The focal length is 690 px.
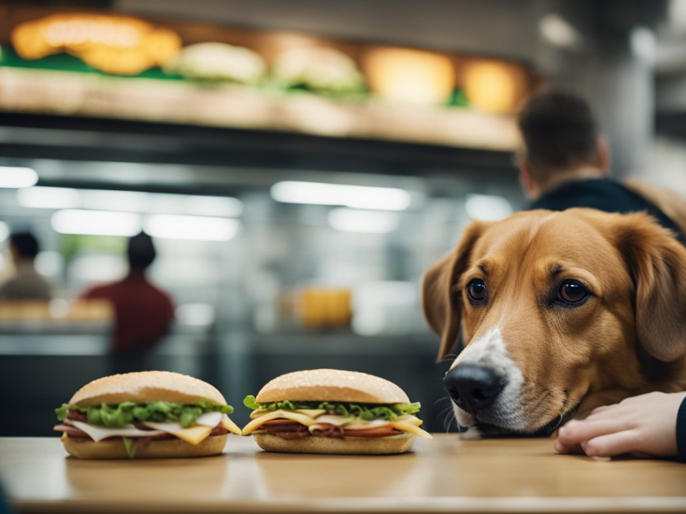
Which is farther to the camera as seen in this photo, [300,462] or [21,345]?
[21,345]

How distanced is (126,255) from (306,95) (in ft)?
6.16

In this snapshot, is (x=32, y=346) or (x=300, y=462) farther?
(x=32, y=346)

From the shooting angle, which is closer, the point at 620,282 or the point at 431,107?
the point at 620,282

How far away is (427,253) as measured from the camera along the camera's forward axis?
238 inches

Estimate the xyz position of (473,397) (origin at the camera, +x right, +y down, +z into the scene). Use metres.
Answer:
(0.28, 0.30, 1.49)

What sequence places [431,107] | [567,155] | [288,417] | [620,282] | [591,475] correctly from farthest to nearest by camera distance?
[431,107] > [567,155] > [620,282] > [288,417] > [591,475]

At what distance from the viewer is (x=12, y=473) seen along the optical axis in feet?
3.51

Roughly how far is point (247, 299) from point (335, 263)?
2.87ft

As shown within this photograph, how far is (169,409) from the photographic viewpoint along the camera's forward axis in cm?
126

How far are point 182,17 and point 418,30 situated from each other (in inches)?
76.5

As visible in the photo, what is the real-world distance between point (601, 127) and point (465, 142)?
3.56 feet

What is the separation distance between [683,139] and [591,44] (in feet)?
8.71

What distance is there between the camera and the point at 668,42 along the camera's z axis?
6.55m

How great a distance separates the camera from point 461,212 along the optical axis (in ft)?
19.6

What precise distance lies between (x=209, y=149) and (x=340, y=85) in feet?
3.81

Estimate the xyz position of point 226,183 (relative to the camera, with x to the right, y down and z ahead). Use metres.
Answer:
(-0.93, -0.58, 5.48)

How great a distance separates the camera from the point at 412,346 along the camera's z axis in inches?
222

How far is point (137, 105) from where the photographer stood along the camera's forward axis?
5.08 metres

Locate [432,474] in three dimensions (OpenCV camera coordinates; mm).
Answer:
(140, 339, 1065)

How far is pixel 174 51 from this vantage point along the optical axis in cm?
532

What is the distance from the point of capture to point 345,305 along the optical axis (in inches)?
226

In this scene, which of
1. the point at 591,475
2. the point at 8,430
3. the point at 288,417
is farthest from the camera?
the point at 8,430
